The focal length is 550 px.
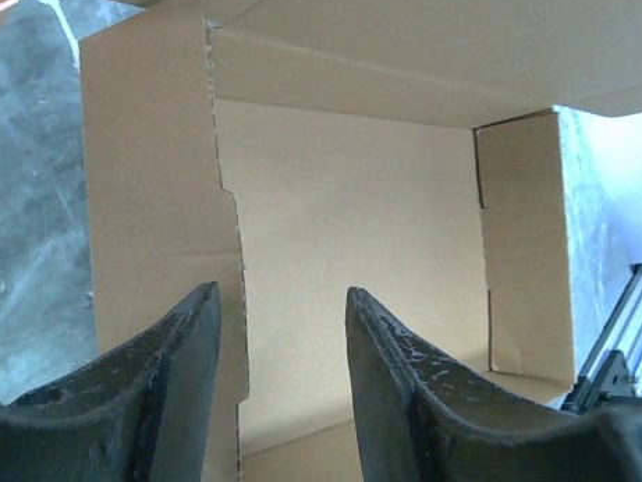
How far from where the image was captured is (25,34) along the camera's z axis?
226mm

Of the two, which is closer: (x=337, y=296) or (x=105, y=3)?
(x=105, y=3)

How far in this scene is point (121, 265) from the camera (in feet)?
0.544

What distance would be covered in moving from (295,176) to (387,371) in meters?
0.198

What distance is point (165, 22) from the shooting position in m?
0.154

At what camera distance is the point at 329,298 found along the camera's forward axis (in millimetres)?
297

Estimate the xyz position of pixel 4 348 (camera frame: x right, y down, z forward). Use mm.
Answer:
(-122, 42, 202)

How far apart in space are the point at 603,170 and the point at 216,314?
70.4 centimetres

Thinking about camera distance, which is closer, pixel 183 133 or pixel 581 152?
pixel 183 133

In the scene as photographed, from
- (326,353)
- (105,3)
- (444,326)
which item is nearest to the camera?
(105,3)

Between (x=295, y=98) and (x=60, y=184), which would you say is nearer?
(x=60, y=184)

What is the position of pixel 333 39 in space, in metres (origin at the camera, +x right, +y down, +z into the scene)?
(0.004, -0.074, 0.200)

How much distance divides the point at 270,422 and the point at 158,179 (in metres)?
0.160

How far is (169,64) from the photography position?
0.504 feet

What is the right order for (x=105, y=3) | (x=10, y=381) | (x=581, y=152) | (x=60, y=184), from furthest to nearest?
(x=581, y=152), (x=105, y=3), (x=60, y=184), (x=10, y=381)

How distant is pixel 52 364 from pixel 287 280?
11.6 cm

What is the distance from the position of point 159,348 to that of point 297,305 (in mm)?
187

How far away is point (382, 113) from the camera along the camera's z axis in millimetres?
316

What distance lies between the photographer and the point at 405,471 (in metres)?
0.078

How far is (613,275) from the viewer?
0.673 meters

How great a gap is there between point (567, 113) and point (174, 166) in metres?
0.621

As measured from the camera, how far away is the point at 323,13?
176 mm

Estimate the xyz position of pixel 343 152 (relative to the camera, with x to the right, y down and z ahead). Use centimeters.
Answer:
(1.2, -4.9, 30.4)
